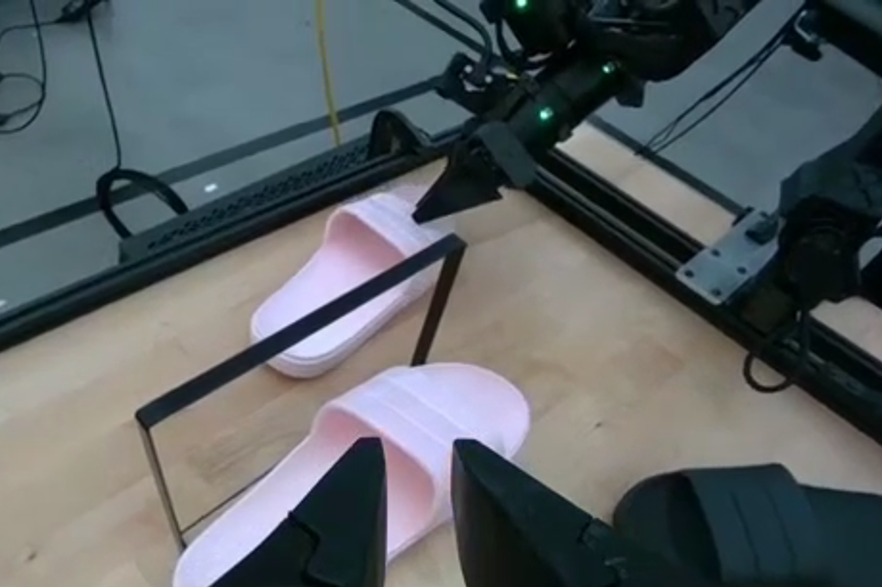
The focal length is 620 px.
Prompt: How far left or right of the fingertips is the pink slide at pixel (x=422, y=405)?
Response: right 2.6 centimetres

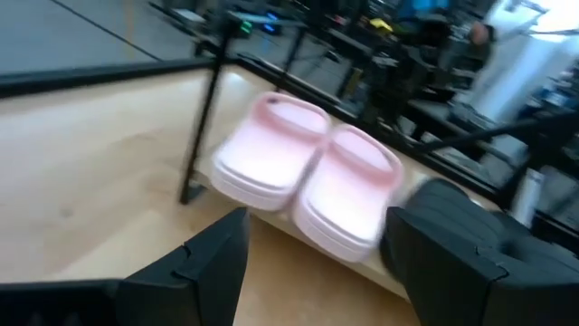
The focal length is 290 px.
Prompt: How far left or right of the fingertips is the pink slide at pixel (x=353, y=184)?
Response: right 5.3 centimetres

